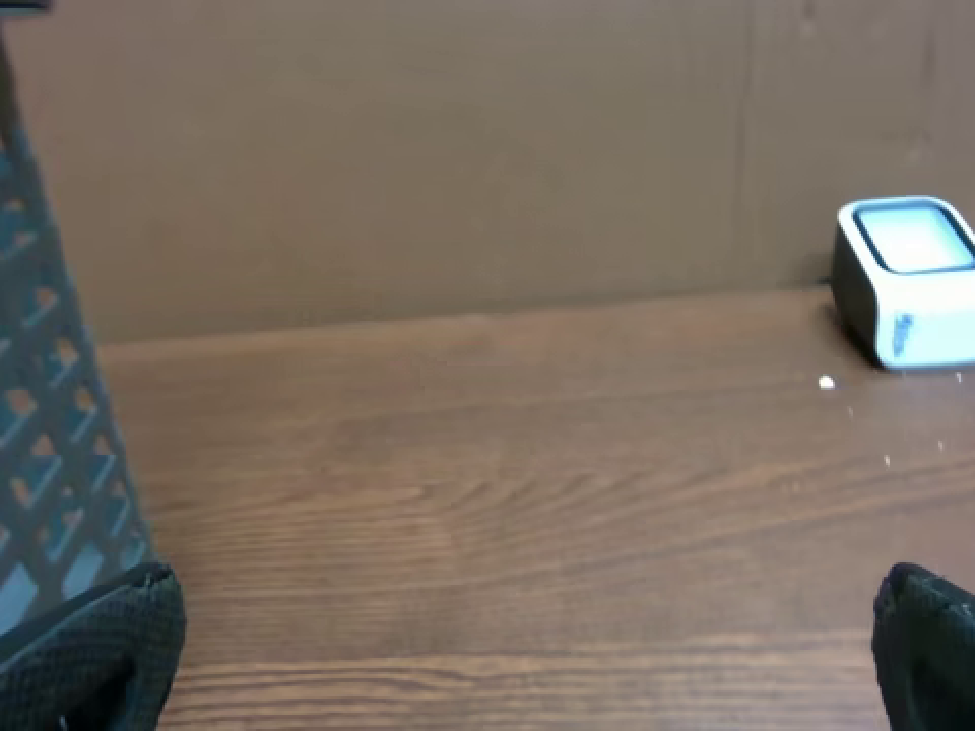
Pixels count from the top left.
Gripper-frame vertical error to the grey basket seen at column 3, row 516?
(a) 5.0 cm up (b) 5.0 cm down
b
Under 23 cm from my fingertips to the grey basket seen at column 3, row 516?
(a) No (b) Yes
b
